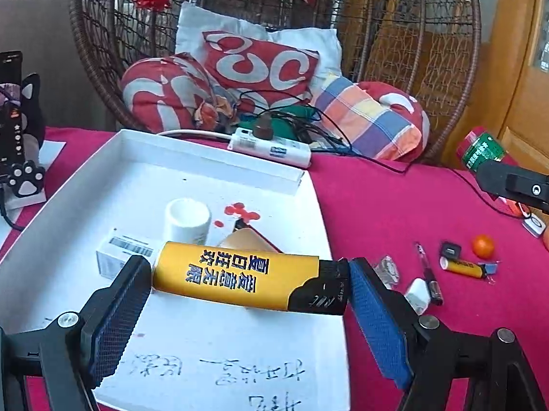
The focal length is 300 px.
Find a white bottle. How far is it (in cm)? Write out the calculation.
Position in the image: (187, 221)
Edges: (164, 218), (210, 223)
Span in the image = √((210 − 164)² + (223 − 218)²) = 46 px
Real span ≈ 3.4 cm
Depth = focal length × real span / span in the image = 300 × 3.4 / 46 = 22.2 cm
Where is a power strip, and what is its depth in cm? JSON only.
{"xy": [270, 149], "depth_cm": 45.1}
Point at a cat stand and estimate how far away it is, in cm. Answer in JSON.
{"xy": [32, 115], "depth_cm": 29.2}
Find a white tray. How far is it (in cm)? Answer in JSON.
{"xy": [203, 398], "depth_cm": 15.8}
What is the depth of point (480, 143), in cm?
13.5
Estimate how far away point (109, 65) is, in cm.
51.7
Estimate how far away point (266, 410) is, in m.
0.16
